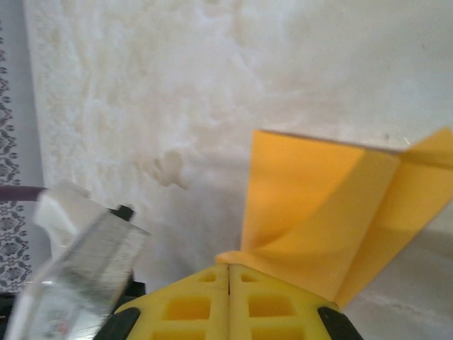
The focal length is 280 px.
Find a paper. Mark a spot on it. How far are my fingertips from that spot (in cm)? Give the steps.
Where the fingertips would meet: at (228, 278), depth: about 9.3 cm
Paper: at (333, 210), depth: about 10.8 cm
Ahead = object depth - fingertip depth = 10.8 - 9.3 = 1.5 cm
Right of the fingertips: about 4.1 cm
Down from the fingertips: about -2.1 cm
Straight-line distance = sqrt(ahead^2 + right^2 + down^2) = sqrt(1.5^2 + 4.1^2 + (-2.1)^2) = 4.8 cm
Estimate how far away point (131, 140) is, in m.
0.241
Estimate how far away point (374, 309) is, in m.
0.102
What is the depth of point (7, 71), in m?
0.577
